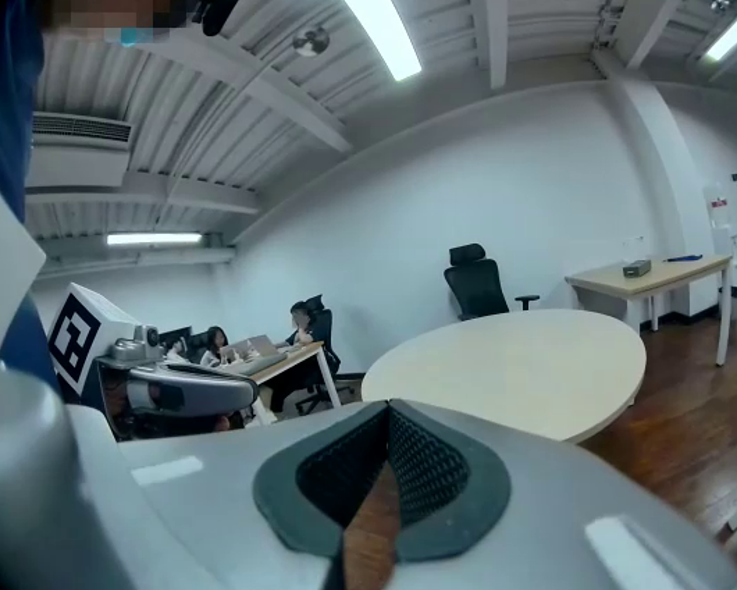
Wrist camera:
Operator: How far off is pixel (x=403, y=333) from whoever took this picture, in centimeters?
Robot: 201.0 cm
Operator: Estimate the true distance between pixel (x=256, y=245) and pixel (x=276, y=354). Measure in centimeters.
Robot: 199.2 cm
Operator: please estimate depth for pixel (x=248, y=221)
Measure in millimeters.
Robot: 2775 mm
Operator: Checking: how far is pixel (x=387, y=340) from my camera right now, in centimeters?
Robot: 210.7 cm
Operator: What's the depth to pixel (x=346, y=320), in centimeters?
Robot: 229.6 cm
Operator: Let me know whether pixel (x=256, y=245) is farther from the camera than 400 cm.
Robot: No
